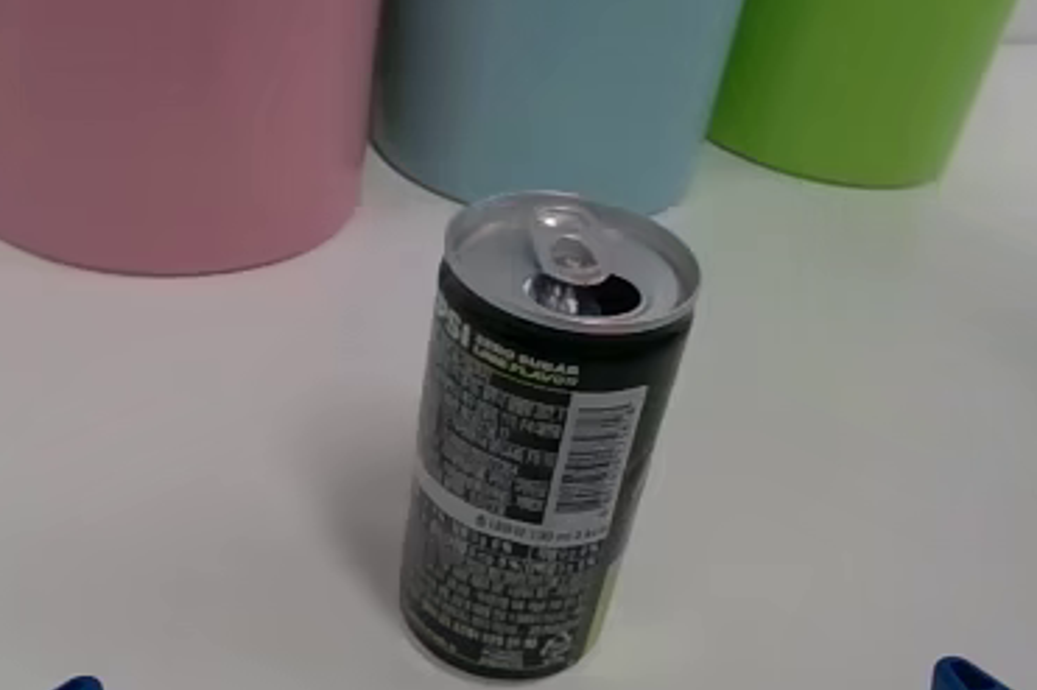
Operator: Please work out how wide the can at pixel <554, 358> is. Reply in plain English.
Robot: Approximately 4.9 cm.
Operator: Guess the length of the can at pixel <554, 358>. Reply in plain English.
Robot: 11.2 cm or so.
